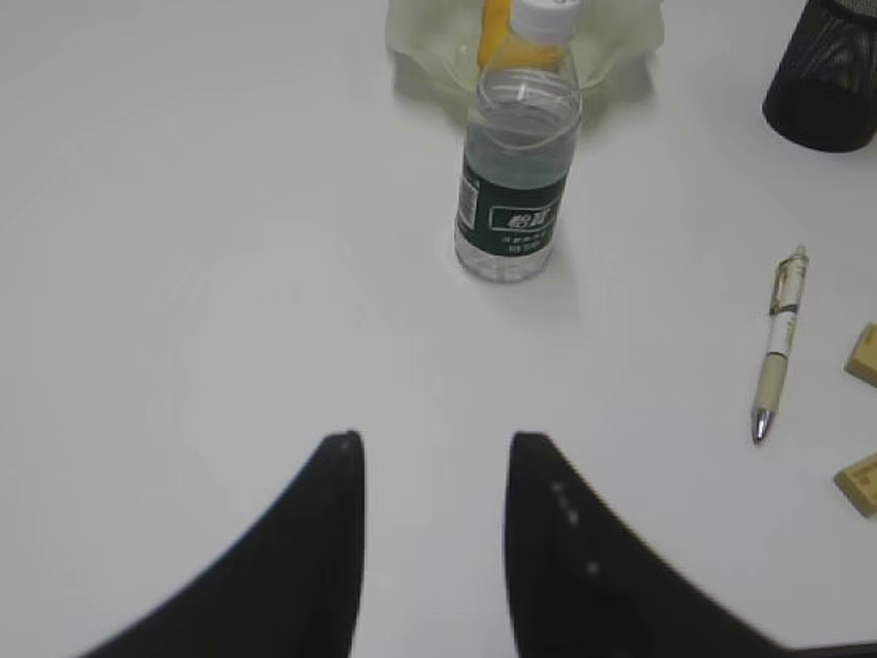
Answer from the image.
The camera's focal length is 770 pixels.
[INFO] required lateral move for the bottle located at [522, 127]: right
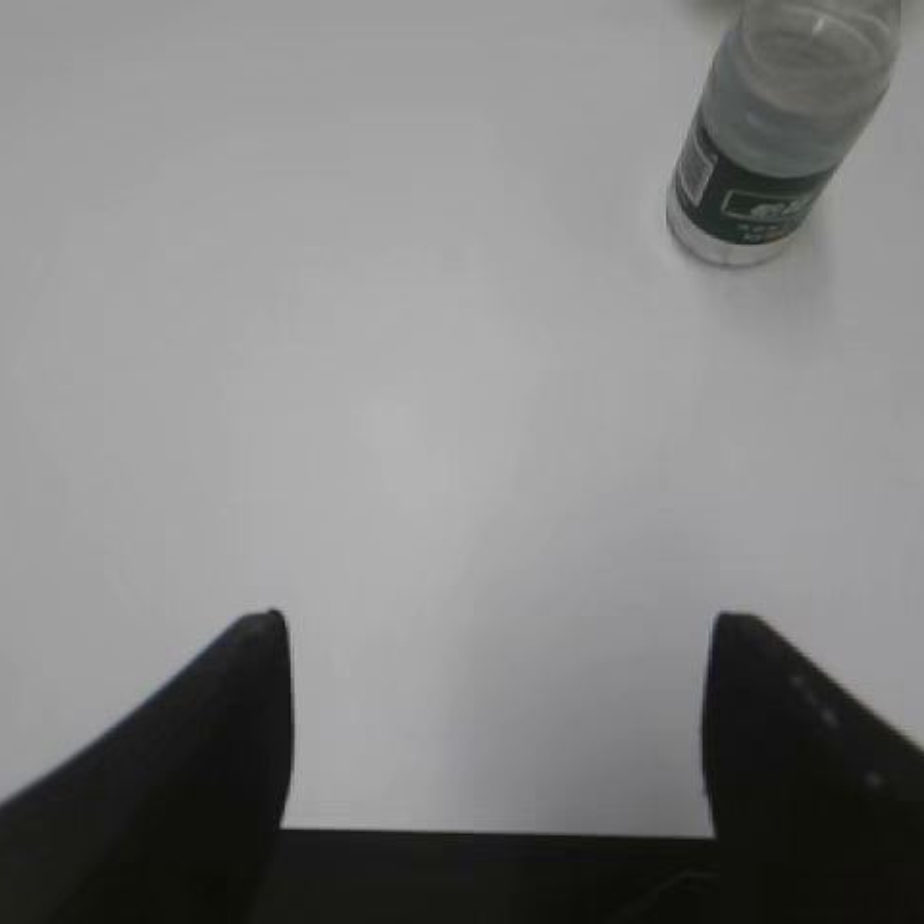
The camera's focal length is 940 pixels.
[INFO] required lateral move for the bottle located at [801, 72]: right
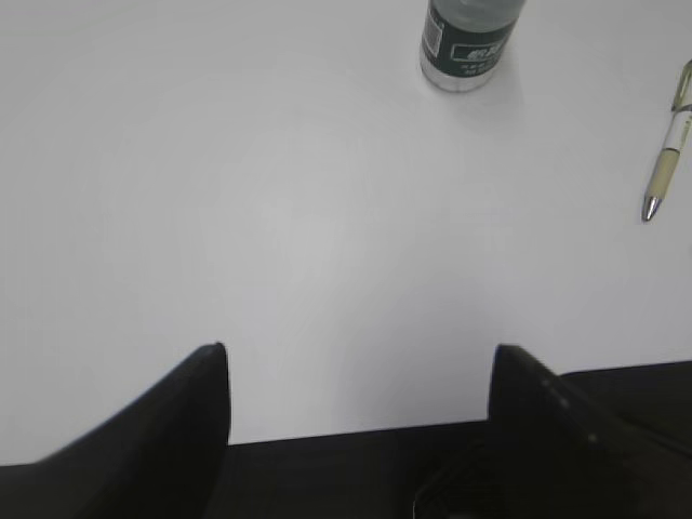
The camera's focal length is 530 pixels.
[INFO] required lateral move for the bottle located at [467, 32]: right
